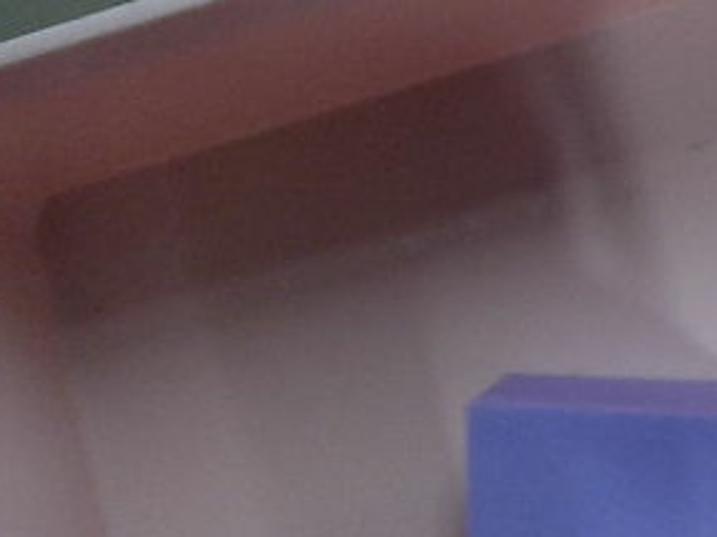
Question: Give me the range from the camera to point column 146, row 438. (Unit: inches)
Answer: approx. 12.3 in

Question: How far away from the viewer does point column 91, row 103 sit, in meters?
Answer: approx. 0.242 m

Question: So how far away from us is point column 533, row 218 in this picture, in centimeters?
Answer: approx. 28.7 cm

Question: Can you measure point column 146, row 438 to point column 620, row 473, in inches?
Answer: approx. 5.3 in

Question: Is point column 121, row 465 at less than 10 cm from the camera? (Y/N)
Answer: N

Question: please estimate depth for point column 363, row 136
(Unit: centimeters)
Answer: approx. 29.7 cm

